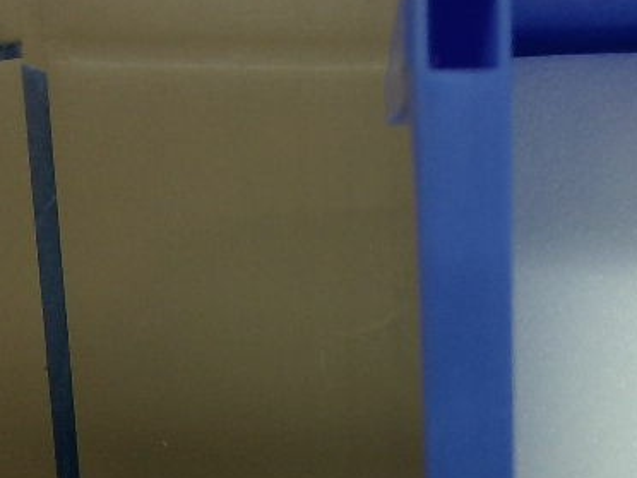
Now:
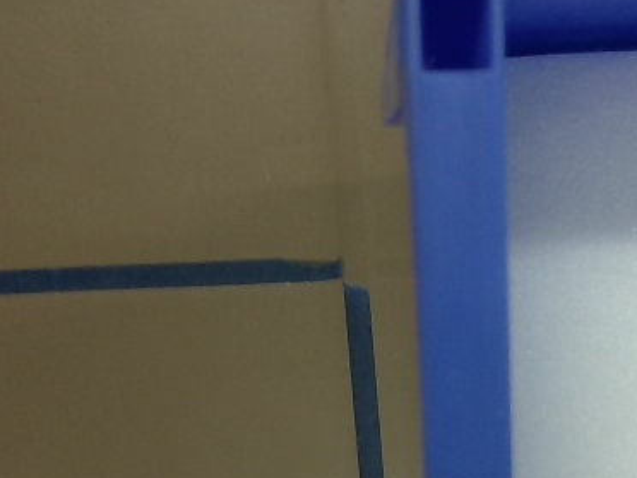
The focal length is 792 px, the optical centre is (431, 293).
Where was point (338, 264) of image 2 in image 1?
[17, 43]
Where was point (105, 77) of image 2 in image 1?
out of view
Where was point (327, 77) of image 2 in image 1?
out of view
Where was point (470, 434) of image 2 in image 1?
moved
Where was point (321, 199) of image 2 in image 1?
out of view
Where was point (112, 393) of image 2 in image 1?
out of view
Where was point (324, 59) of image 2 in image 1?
out of view
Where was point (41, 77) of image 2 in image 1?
out of view
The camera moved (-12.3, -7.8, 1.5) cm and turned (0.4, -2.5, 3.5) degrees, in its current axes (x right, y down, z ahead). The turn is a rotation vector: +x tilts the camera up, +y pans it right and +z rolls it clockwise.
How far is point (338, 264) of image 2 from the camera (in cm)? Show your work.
In image 1: (17, 43)
Lens distortion: small
Without the rotation = (17, 43) rotated by (-0.4, 2.5, -3.5) degrees = (47, 78)
Shift in x = 47 - 338 = -291 px
Pixels from centre = 47 - 431 = -384 px
Depth = (focal length × move right - pixels from centre × move ahead) / shift = (792 × (-12.3) - (-384) × 1.5) / (-291) = (-9741.6 - (-576)) / (-291) = -9165.6 / (-291) = 31.5 cm
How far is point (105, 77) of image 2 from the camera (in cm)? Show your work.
In image 1: out of view, so can't triangulate
Depth by eye ≈ 30.6 cm
